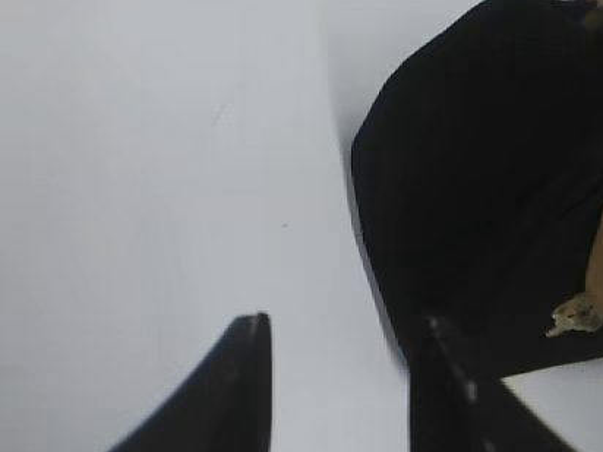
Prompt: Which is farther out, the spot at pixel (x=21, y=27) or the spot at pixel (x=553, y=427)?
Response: The spot at pixel (x=21, y=27)

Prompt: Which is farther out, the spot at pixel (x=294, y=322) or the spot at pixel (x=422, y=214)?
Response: The spot at pixel (x=294, y=322)

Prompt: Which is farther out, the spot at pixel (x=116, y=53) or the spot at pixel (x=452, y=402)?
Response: The spot at pixel (x=116, y=53)

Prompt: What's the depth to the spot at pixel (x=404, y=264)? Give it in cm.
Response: Approx. 34.3 cm

